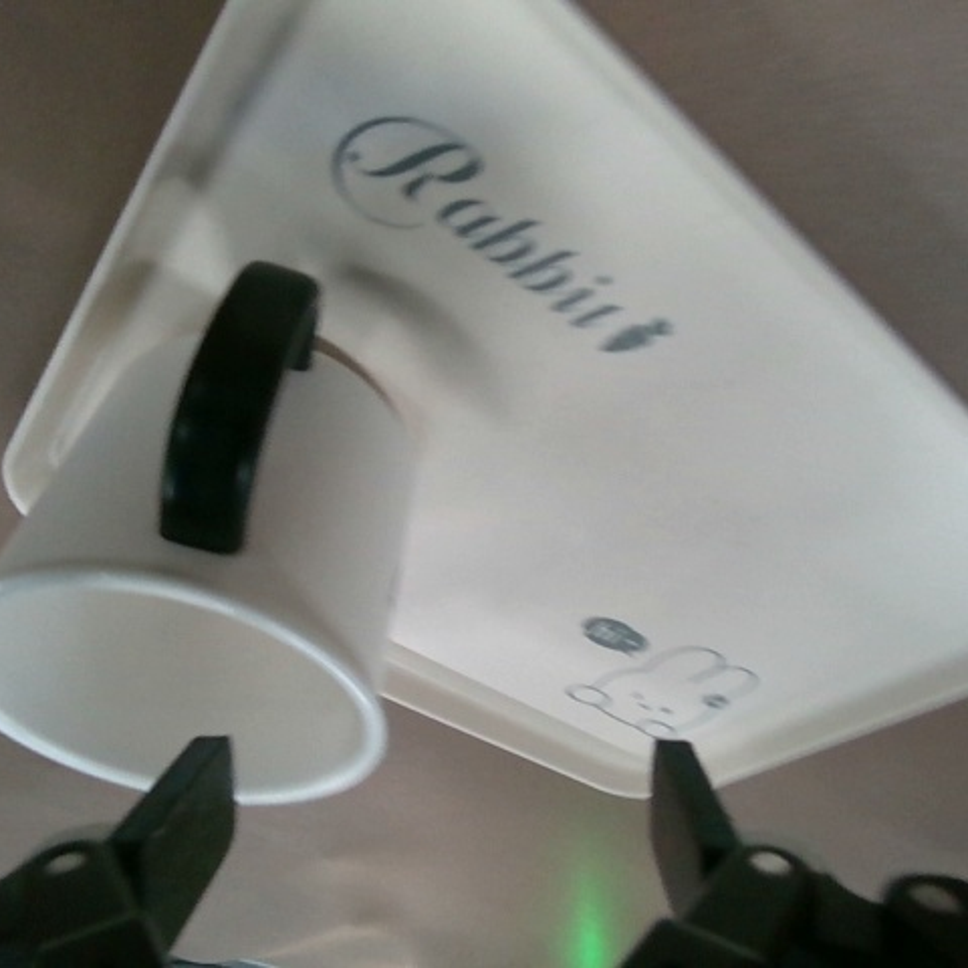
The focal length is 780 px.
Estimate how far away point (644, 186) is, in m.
0.167
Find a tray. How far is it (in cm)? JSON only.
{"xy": [710, 519], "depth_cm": 24.1}
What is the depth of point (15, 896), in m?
0.102
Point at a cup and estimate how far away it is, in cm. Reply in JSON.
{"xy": [190, 585], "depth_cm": 13.9}
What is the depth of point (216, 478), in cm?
13.6
